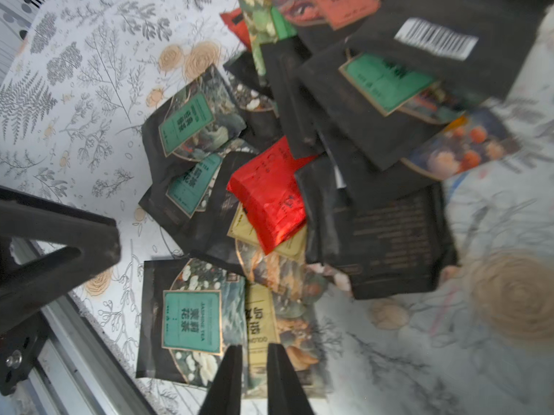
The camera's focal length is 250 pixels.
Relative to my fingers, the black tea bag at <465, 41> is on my right.
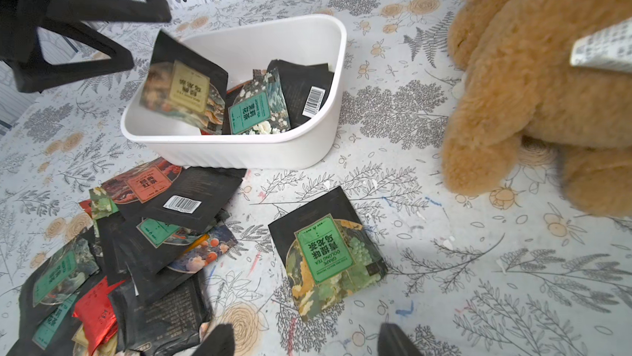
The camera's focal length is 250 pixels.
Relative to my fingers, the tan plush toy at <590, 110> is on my right.
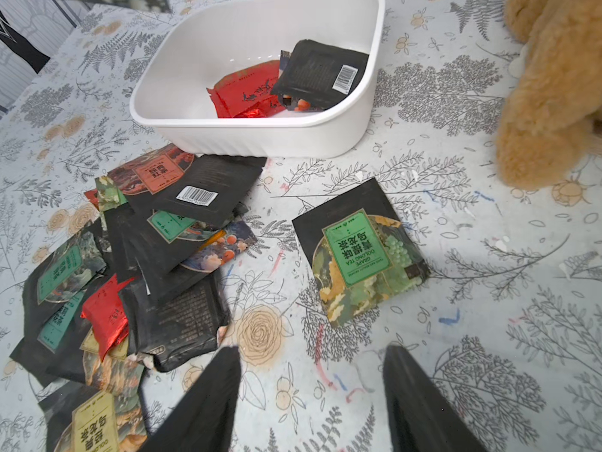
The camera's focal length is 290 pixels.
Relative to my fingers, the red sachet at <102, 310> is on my left.
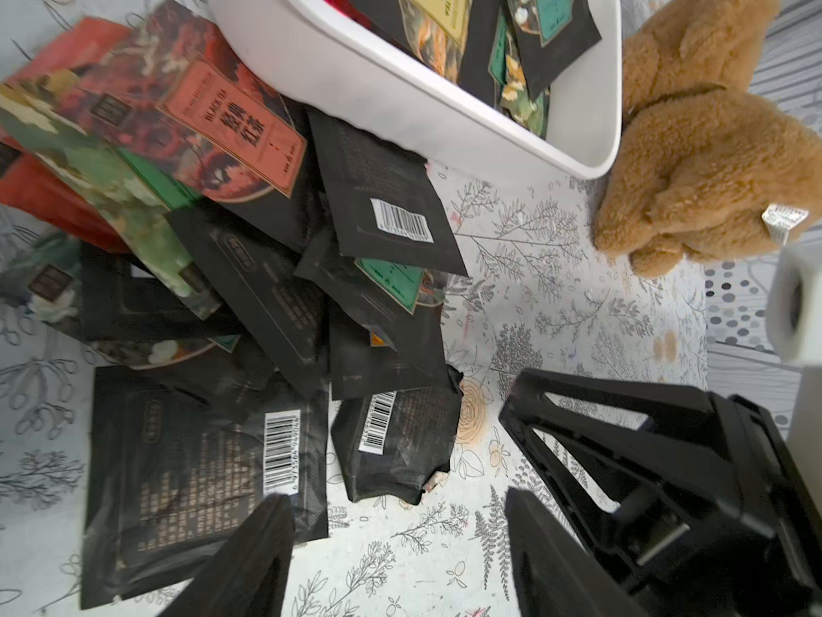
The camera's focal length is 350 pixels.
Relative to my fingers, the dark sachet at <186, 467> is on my left.
